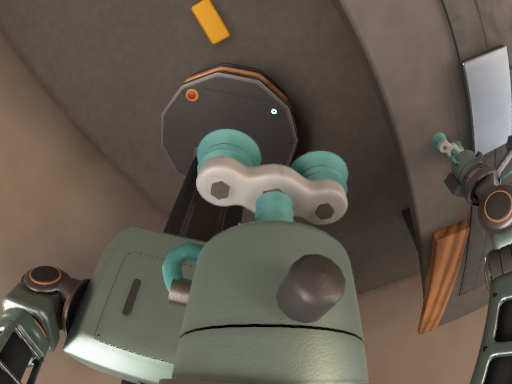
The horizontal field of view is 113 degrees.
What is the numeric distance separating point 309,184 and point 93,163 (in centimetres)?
151.9

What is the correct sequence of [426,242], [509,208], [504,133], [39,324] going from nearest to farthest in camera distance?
[509,208]
[39,324]
[504,133]
[426,242]

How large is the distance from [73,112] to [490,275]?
1.747 meters

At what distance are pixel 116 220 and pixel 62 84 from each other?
0.845 metres

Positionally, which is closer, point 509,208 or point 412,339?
point 509,208

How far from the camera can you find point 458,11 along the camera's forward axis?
22.8cm

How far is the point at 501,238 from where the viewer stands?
0.700ft

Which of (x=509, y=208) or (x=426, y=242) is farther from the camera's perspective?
(x=426, y=242)

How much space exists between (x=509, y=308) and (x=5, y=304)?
2.179 ft

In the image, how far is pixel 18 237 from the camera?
2.500ft

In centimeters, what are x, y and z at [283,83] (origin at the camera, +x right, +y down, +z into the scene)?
(12.3, -48.3, 108.3)

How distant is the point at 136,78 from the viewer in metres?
1.080

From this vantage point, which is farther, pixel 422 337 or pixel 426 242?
pixel 422 337

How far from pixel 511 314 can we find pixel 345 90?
111.1cm

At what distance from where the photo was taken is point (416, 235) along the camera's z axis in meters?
0.587

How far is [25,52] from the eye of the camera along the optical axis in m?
0.919

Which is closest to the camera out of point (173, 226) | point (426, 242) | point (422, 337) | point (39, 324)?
point (39, 324)

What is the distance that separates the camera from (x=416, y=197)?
463 mm

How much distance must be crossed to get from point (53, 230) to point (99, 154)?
572mm

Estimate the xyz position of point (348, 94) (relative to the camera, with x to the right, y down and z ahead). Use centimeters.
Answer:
(42.7, -45.0, 108.8)

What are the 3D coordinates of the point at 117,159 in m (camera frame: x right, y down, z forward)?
(-0.831, -0.195, 1.397)

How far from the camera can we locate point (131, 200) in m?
1.453

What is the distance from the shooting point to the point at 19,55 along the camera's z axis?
91.6 centimetres
